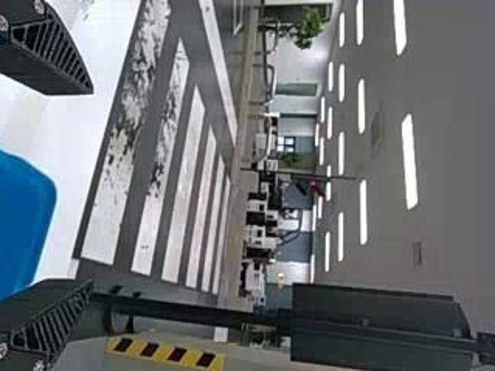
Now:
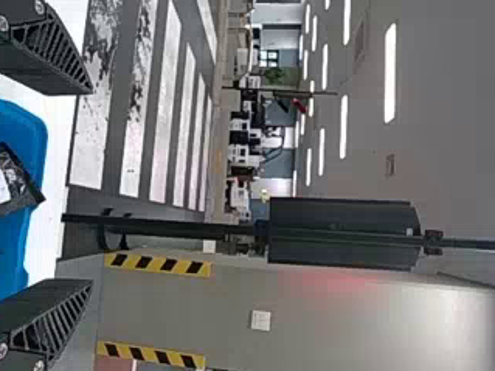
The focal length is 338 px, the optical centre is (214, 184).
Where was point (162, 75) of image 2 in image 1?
[183, 154]
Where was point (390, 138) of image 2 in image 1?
[414, 226]
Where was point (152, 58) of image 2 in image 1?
[176, 137]
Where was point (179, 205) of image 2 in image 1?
[192, 286]
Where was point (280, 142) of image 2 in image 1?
[297, 224]
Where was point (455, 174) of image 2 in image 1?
[494, 267]
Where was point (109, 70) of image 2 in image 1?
[134, 146]
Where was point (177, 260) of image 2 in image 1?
[187, 349]
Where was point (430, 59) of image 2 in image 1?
[450, 148]
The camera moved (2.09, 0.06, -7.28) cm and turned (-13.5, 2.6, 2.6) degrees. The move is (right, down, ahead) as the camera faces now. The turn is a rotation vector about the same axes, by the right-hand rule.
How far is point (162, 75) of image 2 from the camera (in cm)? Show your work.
In image 1: (183, 154)
Lens distortion: small
Without the rotation = (183, 154) rotated by (13.5, -2.6, -2.6) degrees = (162, 72)
Shift in y = 72 - 75 = -3 px, too small to triangulate
Depth: about 351.8 cm
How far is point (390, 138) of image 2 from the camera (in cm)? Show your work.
In image 1: (414, 226)
Lens distortion: small
Without the rotation = (414, 226) rotated by (13.5, -2.6, -2.6) degrees = (394, 137)
Shift in x = 394 - 390 = 4 px, too small to triangulate
Depth: about 426.8 cm
